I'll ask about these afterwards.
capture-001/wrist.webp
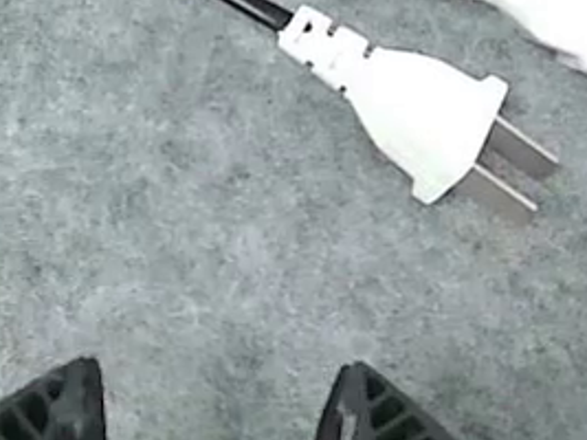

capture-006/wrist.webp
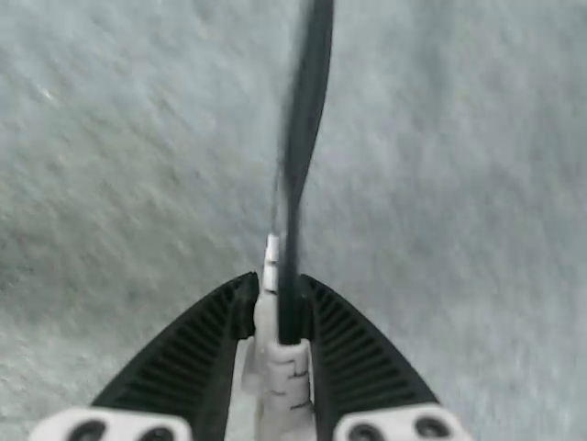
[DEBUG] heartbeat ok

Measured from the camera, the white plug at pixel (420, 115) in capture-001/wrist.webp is 18.8 centimetres away.
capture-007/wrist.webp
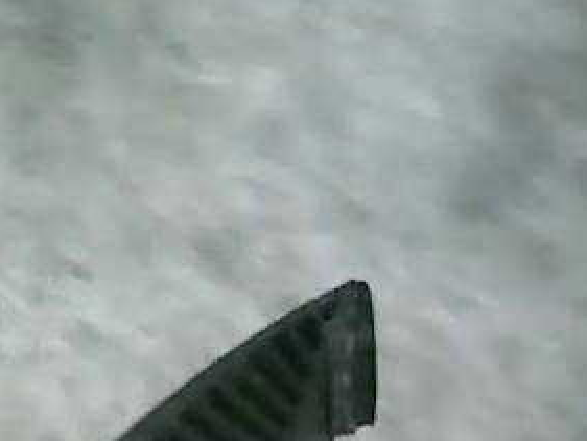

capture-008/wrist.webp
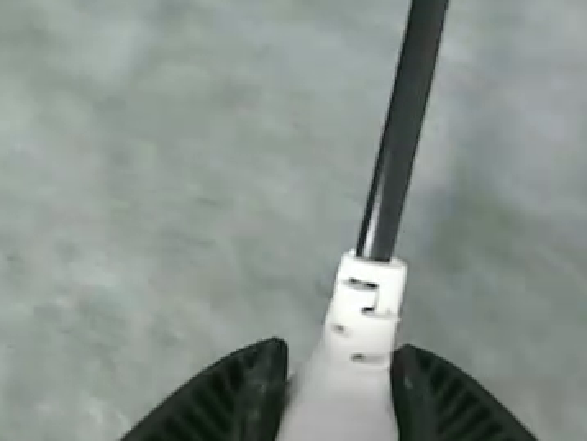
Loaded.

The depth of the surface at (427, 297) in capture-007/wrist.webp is 15.4 centimetres.
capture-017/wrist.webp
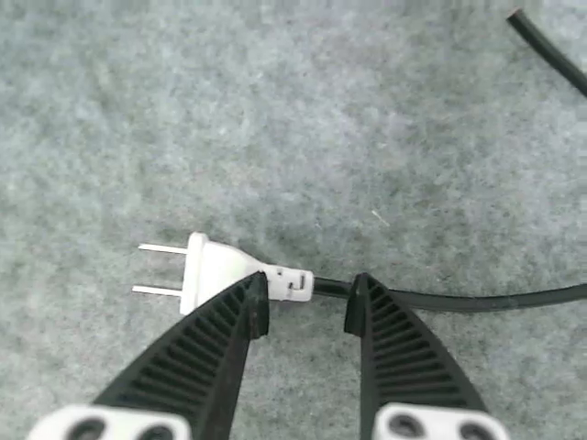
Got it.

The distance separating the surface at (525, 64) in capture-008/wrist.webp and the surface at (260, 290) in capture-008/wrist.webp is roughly 7.3 centimetres.
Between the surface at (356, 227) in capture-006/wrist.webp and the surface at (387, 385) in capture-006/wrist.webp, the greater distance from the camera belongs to the surface at (356, 227) in capture-006/wrist.webp.
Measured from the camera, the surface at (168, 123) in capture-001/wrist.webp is 19.5 centimetres away.
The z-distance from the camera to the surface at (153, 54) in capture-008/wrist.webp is 14.2 centimetres.
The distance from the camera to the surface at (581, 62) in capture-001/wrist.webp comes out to 20.5 centimetres.
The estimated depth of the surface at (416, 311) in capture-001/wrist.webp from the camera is 19.0 centimetres.
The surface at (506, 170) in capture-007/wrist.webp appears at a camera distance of 14.6 centimetres.
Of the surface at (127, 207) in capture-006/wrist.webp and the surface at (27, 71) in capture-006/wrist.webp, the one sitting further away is the surface at (127, 207) in capture-006/wrist.webp.
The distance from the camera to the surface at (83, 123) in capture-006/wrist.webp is 17.9 centimetres.
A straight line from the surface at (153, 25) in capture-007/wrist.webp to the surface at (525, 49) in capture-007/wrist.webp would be 5.5 centimetres long.
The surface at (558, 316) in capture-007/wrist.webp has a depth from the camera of 15.4 centimetres.
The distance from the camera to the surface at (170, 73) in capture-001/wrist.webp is 19.8 centimetres.
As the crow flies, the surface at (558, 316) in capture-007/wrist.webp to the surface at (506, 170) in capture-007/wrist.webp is 2.7 centimetres.
